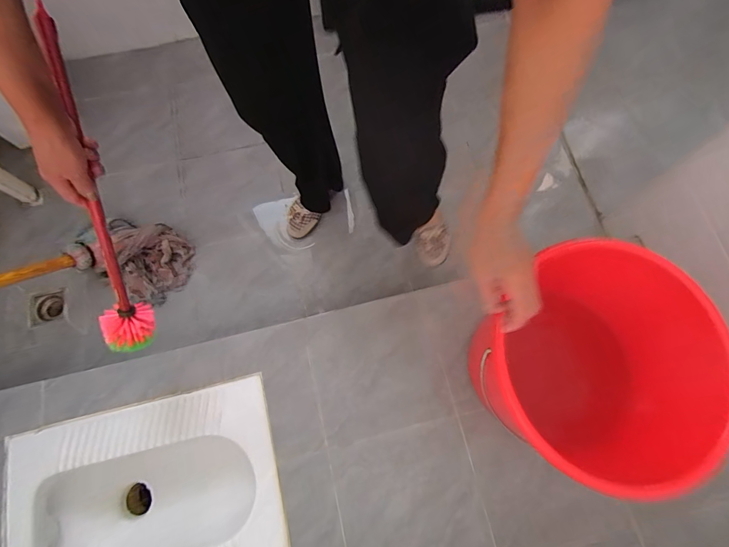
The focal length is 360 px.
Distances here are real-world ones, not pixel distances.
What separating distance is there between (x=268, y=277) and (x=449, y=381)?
604 millimetres

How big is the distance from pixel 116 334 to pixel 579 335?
921 millimetres

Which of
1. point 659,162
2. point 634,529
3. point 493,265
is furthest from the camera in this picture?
point 659,162

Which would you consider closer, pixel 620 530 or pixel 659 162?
pixel 620 530

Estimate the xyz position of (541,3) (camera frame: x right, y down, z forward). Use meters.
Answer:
(0.144, -0.219, 0.290)

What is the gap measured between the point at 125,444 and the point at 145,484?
0.693ft

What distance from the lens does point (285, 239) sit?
44.47 inches

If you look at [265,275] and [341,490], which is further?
[265,275]

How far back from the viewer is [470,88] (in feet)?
3.81

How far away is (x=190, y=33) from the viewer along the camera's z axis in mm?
1166

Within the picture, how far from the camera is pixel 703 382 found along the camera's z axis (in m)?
0.55

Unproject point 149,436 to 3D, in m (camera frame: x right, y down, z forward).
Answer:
(-0.489, 0.372, 0.849)

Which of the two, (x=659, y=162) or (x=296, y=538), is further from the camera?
(x=659, y=162)

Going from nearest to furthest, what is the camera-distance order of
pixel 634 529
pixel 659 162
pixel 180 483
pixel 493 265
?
pixel 493 265 → pixel 634 529 → pixel 180 483 → pixel 659 162

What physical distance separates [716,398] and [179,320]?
3.886 feet

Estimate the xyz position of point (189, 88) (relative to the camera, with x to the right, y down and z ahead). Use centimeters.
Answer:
(-54.6, -58.1, 117.0)

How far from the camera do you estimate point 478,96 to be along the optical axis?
115.8 cm

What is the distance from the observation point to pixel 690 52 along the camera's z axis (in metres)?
1.19

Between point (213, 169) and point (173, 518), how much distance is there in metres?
0.96

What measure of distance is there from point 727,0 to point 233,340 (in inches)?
79.49

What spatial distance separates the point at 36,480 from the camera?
2.712 feet

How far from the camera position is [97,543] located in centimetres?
86.3

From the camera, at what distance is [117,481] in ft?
3.09
